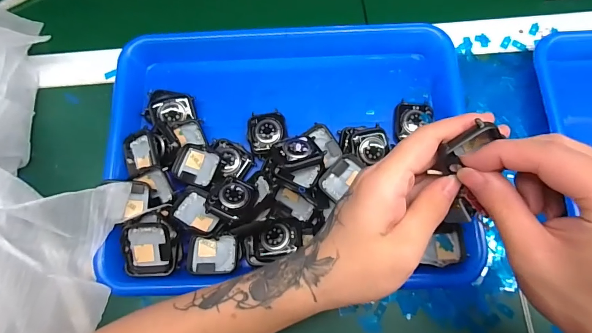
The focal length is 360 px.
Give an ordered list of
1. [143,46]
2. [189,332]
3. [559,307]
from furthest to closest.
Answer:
[143,46] → [189,332] → [559,307]

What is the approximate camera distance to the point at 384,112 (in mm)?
362

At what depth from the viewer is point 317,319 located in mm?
308

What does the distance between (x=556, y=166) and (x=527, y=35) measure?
279 millimetres

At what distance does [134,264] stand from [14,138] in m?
0.17

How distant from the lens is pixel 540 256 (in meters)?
0.18

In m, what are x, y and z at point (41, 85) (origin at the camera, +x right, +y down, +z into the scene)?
(-0.275, -0.088, 0.385)

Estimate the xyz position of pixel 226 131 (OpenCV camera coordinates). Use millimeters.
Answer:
(-70, -35, 358)

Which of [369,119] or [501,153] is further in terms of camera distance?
[369,119]

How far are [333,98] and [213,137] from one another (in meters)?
0.13

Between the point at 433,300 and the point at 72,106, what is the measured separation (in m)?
0.40

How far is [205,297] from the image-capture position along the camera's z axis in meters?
0.24

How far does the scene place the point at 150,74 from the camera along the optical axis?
37.3 cm

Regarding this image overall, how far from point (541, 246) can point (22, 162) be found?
0.43m

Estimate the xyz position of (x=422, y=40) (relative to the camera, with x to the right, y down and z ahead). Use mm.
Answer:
(126, -125, 353)

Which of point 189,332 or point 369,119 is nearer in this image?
point 189,332

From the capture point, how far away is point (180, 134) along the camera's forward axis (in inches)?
13.63

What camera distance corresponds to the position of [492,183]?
0.668 ft

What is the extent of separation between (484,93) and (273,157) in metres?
0.23

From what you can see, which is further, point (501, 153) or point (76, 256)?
point (76, 256)

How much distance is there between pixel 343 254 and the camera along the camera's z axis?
20.7cm

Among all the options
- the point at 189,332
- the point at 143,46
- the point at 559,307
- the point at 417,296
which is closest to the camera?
the point at 559,307

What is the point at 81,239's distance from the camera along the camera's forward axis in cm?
30.7
